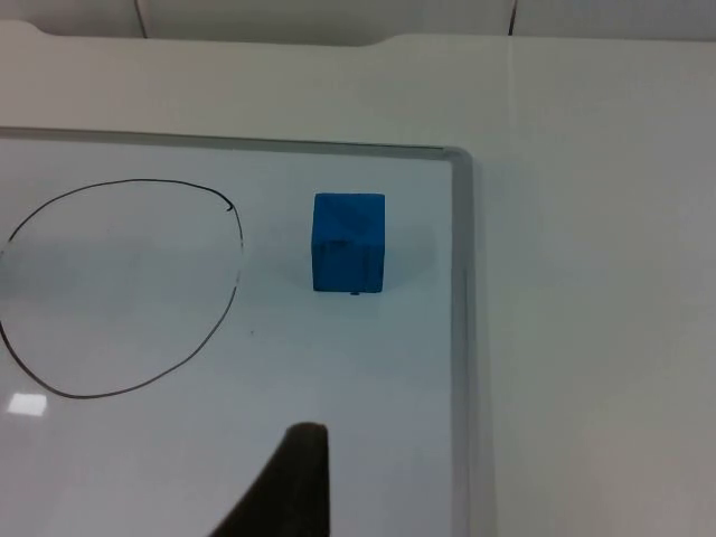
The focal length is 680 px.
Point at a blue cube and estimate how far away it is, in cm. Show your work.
Location: (349, 220)
Opposite edges: (347, 194), (347, 291)
Apparent size = 291 - 194 = 97 px
Physical size ≈ 6.8 cm
Distance = focal length * physical size / apparent size = 680 * 6.8 / 97 = 47.7 cm
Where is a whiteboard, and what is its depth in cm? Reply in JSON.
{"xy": [120, 276], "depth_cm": 49.7}
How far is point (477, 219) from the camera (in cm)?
53.4
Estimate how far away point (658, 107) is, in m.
0.62
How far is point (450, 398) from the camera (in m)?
0.42
